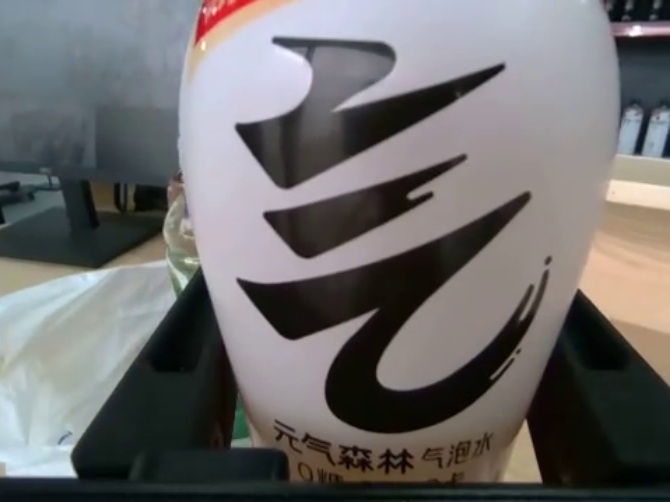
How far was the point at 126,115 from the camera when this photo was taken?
58.5cm

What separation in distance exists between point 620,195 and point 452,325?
0.373 meters

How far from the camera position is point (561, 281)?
0.067 meters

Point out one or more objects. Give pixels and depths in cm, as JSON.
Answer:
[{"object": "white bottle", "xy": [399, 239], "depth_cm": 5.8}, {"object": "monitor", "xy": [34, 84], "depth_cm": 61.1}, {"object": "bag", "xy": [34, 371], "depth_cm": 34.4}]

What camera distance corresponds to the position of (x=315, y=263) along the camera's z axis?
0.202ft

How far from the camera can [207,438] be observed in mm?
75

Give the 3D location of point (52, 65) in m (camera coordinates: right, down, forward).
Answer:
(-0.366, -0.241, 0.600)

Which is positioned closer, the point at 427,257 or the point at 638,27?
the point at 427,257

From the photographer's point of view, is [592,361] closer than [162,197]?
Yes

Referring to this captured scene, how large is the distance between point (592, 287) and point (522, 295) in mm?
491

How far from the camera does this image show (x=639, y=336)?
45.6 centimetres

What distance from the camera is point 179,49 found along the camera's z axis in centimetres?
55.1

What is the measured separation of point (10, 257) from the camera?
62.2 cm

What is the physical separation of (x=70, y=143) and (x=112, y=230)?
0.443 feet

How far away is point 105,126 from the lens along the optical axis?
0.595 meters

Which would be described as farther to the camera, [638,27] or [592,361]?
[638,27]

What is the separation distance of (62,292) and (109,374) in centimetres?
7.6

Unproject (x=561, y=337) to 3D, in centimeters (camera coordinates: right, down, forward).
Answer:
(4.2, 1.6, 8.6)
